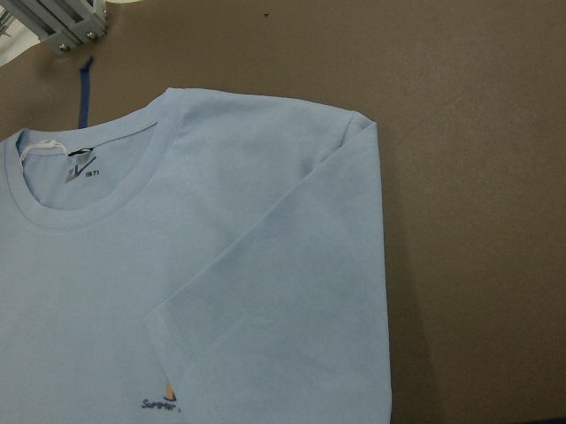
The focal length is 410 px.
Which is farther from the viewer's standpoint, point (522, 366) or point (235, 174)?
point (235, 174)

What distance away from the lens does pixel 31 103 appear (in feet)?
1.34

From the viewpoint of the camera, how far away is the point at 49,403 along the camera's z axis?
0.28 meters

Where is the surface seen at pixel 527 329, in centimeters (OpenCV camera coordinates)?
(12.3, 6.0, 20.7)

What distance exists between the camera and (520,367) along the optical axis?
7.96 inches

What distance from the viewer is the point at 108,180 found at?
336 mm

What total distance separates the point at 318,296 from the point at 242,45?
0.721 feet

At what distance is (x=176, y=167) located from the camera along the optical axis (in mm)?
317

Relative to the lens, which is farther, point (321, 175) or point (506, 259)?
point (321, 175)

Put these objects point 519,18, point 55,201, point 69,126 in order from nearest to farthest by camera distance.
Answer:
point 519,18 < point 55,201 < point 69,126

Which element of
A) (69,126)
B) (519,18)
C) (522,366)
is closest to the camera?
(522,366)

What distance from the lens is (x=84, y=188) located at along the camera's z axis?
342 mm

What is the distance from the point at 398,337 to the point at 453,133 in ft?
0.42

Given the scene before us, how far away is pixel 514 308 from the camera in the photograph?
21.2cm

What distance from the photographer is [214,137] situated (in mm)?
315

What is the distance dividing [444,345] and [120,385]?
0.20 meters

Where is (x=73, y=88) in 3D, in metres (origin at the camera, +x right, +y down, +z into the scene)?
(-0.202, -0.118, 0.393)

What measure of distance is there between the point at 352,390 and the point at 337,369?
0.01 meters

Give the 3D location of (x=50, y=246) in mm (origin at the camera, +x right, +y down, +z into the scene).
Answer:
(-190, 29, 332)

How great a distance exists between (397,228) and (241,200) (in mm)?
108

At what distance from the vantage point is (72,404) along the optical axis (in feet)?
0.90

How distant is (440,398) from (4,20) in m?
0.77

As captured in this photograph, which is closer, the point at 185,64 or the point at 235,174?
the point at 235,174
